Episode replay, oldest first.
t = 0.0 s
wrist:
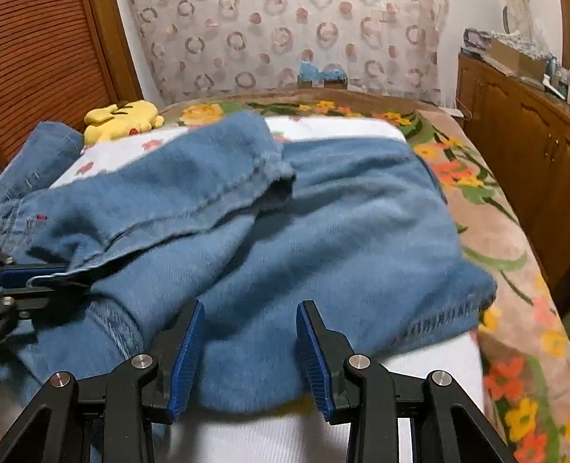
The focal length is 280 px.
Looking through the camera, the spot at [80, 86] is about 34.8 in away.
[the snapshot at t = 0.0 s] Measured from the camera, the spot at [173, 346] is 3.3 in away.
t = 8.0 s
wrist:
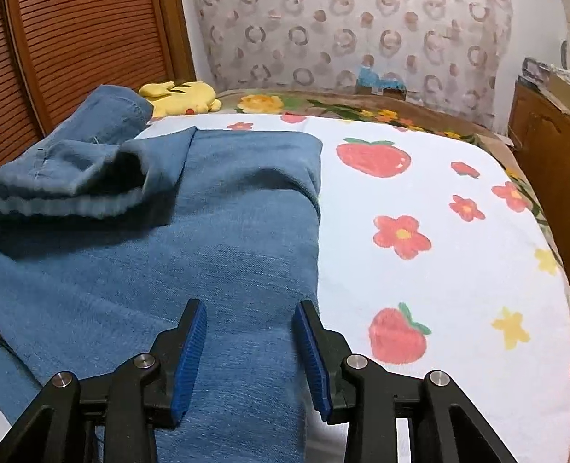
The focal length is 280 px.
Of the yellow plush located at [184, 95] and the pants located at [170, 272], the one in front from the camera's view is the pants.
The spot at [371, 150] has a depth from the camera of 11.3 in.
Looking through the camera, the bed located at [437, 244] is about 7.4 in away.
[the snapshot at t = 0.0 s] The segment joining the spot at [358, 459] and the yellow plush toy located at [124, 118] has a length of 48.1 in.
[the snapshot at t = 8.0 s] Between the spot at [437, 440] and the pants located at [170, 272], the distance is 5.6 in.
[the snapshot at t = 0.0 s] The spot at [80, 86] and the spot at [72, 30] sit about 10.7 in from each other.
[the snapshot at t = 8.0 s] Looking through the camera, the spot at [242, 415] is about 3.6 in away.
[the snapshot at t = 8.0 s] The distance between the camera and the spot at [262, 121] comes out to 14.2 in.
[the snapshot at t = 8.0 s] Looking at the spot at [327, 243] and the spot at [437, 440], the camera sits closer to the spot at [437, 440].
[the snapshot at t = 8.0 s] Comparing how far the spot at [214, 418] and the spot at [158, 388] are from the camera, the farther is the spot at [214, 418].
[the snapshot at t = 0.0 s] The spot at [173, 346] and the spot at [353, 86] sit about 76.6 in from each other.
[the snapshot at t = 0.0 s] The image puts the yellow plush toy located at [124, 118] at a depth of 37.8 in.
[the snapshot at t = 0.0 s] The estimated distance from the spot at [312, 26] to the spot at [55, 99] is 58.6 in.
